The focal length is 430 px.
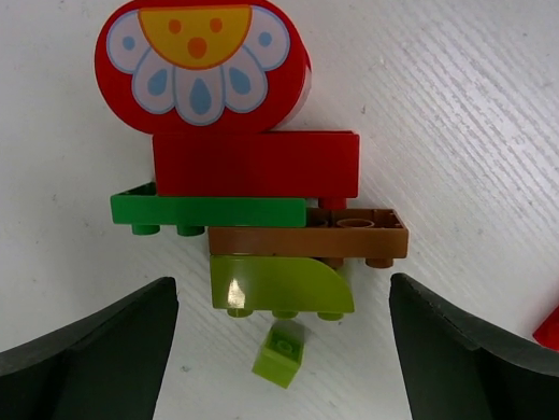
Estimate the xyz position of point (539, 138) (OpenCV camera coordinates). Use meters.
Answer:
(0.092, -0.025, 0.147)

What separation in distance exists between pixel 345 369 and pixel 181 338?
2.83 inches

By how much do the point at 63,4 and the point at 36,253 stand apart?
3.90 inches

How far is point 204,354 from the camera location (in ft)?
0.602

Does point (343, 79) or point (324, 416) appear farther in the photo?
point (324, 416)

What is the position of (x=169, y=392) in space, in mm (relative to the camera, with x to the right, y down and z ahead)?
(-50, 82, 190)

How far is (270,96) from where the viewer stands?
125 millimetres

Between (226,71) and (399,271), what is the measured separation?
3.84 inches

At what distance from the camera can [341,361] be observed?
0.176 m

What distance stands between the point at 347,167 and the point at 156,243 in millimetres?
89

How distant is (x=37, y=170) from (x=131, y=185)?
0.130 feet

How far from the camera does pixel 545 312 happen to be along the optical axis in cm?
16.0

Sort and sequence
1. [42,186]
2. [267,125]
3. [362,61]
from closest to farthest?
[267,125] < [362,61] < [42,186]

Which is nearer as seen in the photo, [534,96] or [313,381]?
[534,96]

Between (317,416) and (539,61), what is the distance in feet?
0.538

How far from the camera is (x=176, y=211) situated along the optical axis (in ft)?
0.449

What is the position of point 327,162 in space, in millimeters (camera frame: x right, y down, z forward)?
(14, -14, 128)

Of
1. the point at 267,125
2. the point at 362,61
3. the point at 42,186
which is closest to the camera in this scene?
the point at 267,125

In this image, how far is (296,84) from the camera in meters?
0.124

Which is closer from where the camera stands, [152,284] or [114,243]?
[152,284]

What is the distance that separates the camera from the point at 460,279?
0.162 metres

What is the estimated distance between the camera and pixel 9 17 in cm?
16.3

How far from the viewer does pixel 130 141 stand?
167 millimetres
